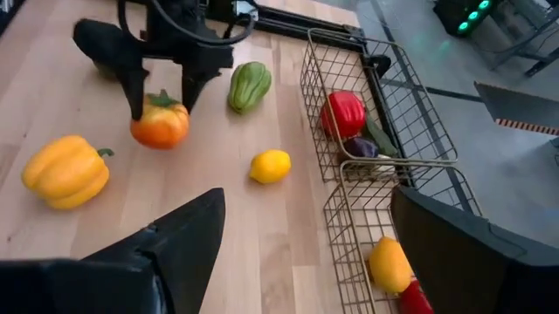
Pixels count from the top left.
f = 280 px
- Straight-line distance, the red pepper at <348, 108> to the lemon at <271, 165> in mm? Return JSON.
- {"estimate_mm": 189}
- Quick one: depth of the red pepper at <348, 108> in mm? Return JSON.
- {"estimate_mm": 519}
- Edge to edge, how wide is the lemon at <271, 165> in mm? Return JSON.
- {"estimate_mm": 63}
- How far off is the lemon at <271, 165> from whoever took this picture in mm? Return JSON.
- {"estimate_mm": 439}
